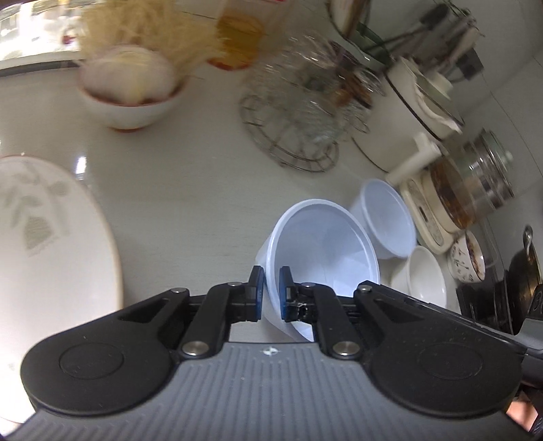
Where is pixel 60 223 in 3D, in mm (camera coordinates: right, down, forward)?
(-159, 3, 145)

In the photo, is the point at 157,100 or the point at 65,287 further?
the point at 157,100

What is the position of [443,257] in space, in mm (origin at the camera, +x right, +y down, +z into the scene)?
(375, 83, 464)

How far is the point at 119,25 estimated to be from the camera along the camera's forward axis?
15.6cm

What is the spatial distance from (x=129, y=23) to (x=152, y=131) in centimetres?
12.8

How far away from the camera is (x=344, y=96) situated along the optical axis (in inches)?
9.54

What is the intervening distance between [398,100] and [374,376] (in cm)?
43.1

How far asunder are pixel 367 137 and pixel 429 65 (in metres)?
0.266

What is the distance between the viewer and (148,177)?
229mm

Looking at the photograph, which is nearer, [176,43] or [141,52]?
[141,52]

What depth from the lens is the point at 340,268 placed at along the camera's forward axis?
0.211 m

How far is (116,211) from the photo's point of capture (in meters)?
0.199

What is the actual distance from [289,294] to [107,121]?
221 mm

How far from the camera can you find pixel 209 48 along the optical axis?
0.221 m

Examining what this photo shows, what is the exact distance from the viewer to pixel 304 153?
0.350 meters

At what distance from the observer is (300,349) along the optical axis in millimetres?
61

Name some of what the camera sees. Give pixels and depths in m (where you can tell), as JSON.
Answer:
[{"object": "counter", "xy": [190, 176], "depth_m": 0.253}, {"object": "leaf-patterned plate", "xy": [43, 238]}]

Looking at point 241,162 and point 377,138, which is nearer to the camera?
point 241,162
